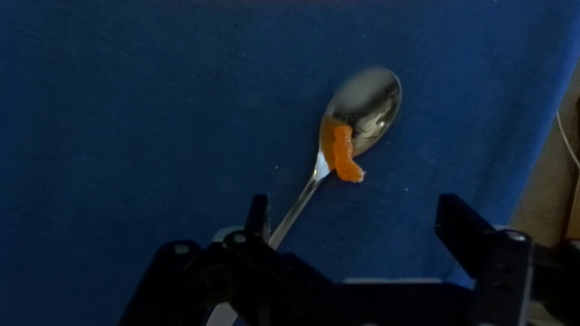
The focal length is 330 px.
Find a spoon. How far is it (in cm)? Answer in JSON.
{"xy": [365, 102], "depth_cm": 18.4}
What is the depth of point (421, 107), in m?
0.190
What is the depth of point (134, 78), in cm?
18.1
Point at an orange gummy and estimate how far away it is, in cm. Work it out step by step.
Position in the image: (351, 173)
Edge pixels: (336, 125), (352, 181)
Size in the image = sqrt((352 - 336)^2 + (181 - 125)^2) = 58 px
Actual size ≈ 3.3 cm
Depth = focal length * actual size / size in the image = 330 * 3.3 / 58 = 18.8 cm
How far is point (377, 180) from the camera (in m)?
0.194
